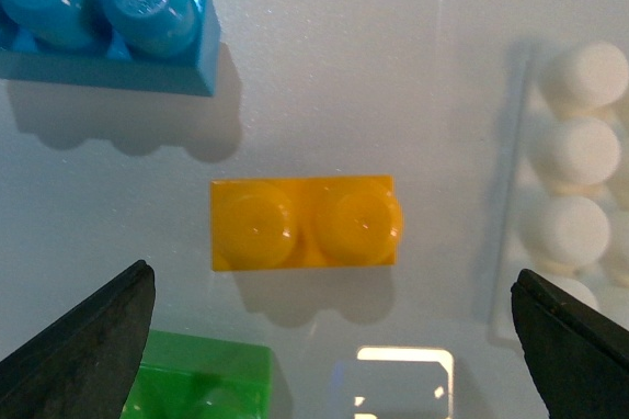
Query: What direction, left or right, puts the gripper in line with the blue brick at (78, 17)?
Result: left
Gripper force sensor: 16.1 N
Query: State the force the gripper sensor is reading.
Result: The gripper force sensor reads 16.1 N.
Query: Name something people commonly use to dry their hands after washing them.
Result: A towel.
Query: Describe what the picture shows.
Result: Several colourful toy building bricks, including orange, blue, green and white ones, lie on a pale grey surface between two dark gripper fingers.
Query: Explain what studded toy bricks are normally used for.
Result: They are snapped together to build models and structures.
